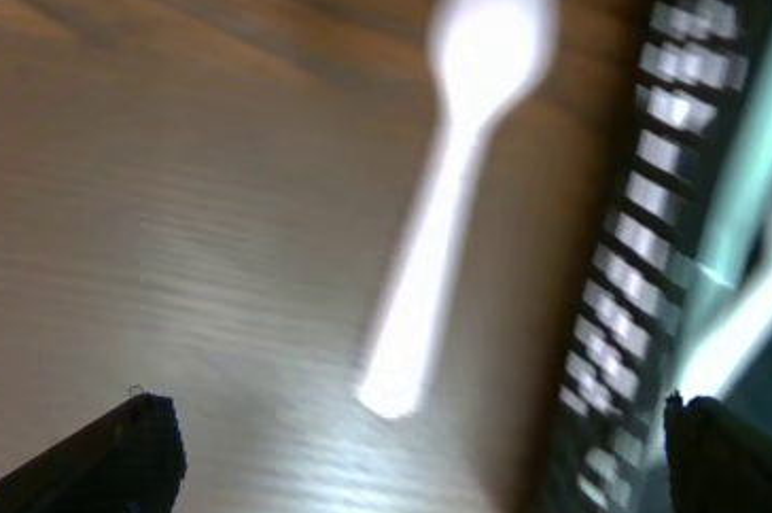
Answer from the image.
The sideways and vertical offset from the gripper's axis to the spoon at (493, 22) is 2.4 cm to the right and 2.5 cm up.
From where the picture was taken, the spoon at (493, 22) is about 21.3 cm away.
